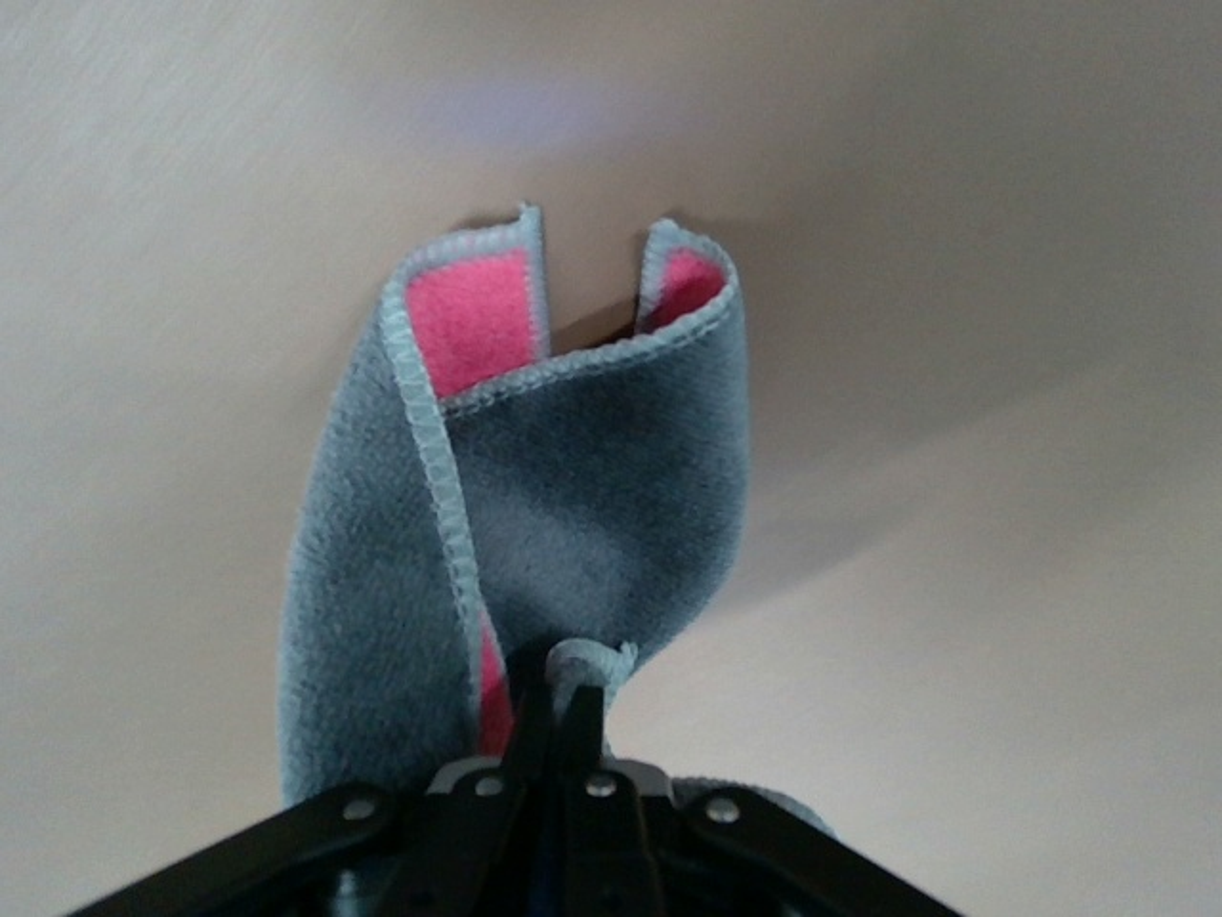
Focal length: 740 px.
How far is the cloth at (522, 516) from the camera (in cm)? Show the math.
Physical size ≈ 10.3 cm
Opposite edges: (305, 495), (737, 538)
Apparent size = √((737 - 305)² + (538 - 495)²) = 434 px
Depth = focal length × physical size / apparent size = 740 × 10.3 / 434 = 17.6 cm
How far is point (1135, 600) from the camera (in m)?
0.25
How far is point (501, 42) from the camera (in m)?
0.14
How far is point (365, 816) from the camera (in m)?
0.11
